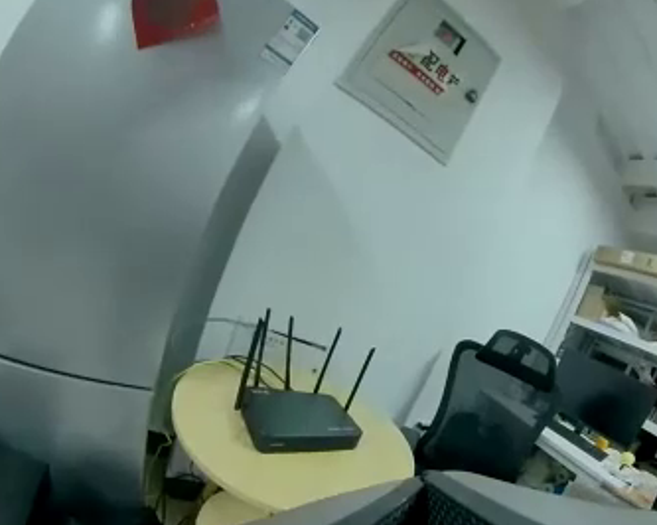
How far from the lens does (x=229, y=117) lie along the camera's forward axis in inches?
23.24

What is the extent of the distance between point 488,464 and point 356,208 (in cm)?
115.4

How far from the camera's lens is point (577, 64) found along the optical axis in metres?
1.466

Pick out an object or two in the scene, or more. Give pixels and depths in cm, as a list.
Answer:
- table [316,466]: 52.1 cm
- router [298,419]: 60.0 cm

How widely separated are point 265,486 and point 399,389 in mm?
872

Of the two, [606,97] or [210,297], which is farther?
[606,97]

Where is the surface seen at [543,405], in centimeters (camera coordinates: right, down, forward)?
(86.5, 58.2, 90.9)

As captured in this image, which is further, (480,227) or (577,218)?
(577,218)

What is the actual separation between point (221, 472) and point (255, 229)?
68.2 centimetres

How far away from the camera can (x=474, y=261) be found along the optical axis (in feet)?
3.923

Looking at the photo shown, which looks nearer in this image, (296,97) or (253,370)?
(253,370)

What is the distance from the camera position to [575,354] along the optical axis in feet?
4.544

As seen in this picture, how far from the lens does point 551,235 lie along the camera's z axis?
1.623m

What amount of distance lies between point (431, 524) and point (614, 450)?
1.990m

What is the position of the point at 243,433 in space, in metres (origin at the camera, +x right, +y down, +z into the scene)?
(-0.188, 0.329, 0.556)

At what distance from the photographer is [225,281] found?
0.955 meters

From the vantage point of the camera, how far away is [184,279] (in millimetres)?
621

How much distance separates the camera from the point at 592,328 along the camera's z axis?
1532 millimetres
